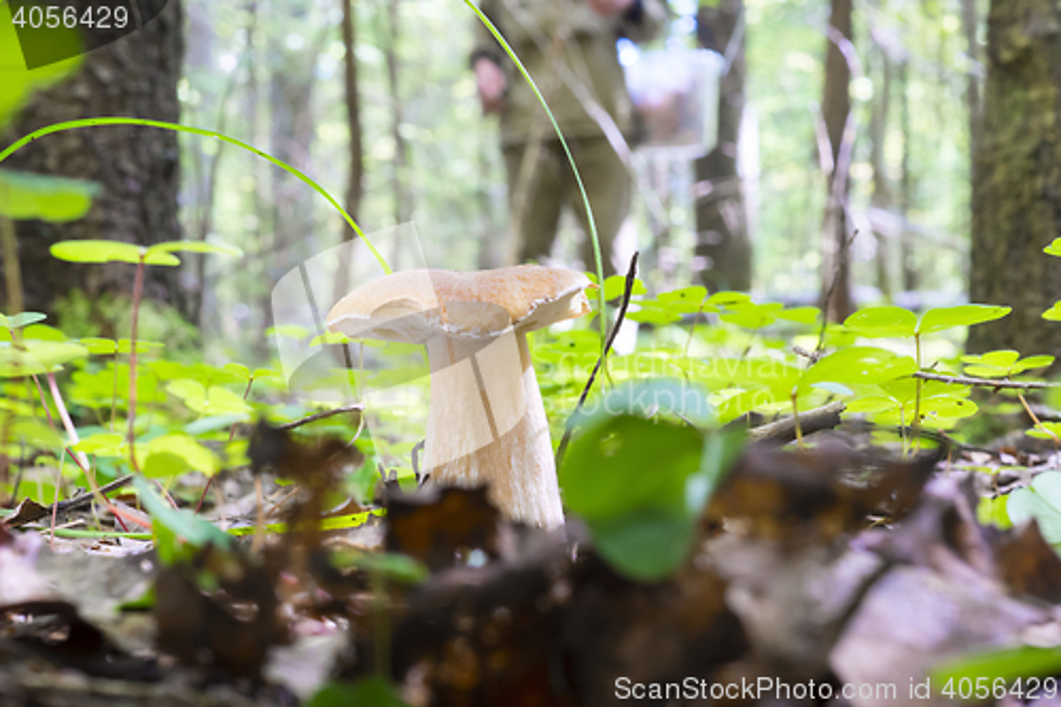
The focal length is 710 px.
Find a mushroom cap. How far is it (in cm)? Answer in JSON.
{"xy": [461, 302], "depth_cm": 28.7}
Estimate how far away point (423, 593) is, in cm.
14.5
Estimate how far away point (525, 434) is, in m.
0.33
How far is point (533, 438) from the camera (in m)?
0.33
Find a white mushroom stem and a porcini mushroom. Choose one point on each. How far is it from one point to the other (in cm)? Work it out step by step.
White mushroom stem: at (491, 425), depth ≈ 32.5 cm
Porcini mushroom: at (478, 372), depth ≈ 32.5 cm
Offset in the image plane ≈ 2.5 cm
Depth offset = 32.5 - 32.5 = 0.0 cm
Total distance = sqrt(offset in the image plane^2 + depth offset^2) = sqrt(2.5^2 + 0.0^2) = 2.5 cm
